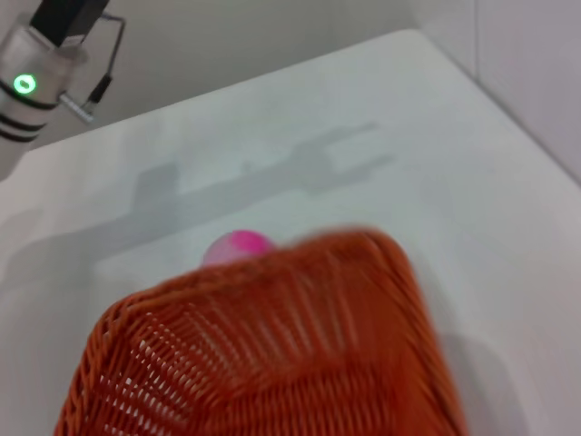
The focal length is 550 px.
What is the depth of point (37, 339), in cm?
51.8
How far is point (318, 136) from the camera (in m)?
0.639
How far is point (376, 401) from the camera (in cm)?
40.2
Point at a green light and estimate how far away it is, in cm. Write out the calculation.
Pixel: (21, 84)
Opposite edges: (14, 90), (34, 77)
Size in the image = sqrt((34 - 14)^2 + (90 - 77)^2) = 24 px
Actual size: about 1.9 cm
Distance from the camera = focal length * actual size / size in the image = 550 * 1.9 / 24 = 43.5 cm
